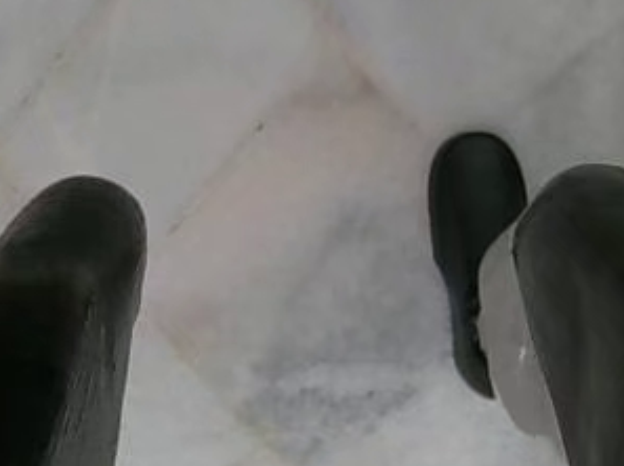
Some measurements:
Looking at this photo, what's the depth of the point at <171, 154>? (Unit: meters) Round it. 0.59 meters
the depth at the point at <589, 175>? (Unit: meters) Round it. 0.10 meters
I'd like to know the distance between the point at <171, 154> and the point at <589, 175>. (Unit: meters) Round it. 0.51 meters
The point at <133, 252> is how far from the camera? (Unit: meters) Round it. 0.09 meters
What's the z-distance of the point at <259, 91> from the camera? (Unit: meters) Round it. 0.59 meters
